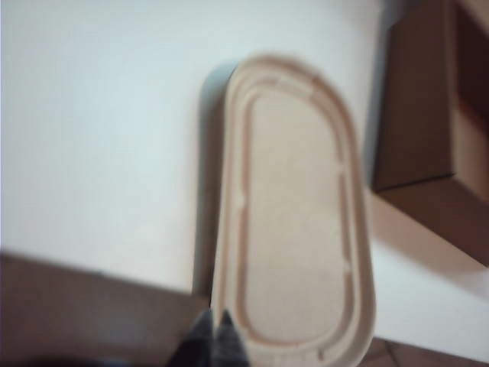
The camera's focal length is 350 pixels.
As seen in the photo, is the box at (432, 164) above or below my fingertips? Above.
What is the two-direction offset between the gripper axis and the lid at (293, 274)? 0.034 m to the right and 0.070 m down.
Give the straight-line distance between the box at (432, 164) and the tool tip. approx 0.216 m
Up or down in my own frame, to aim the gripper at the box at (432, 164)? Down.
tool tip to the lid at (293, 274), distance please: Approximately 0.121 m.
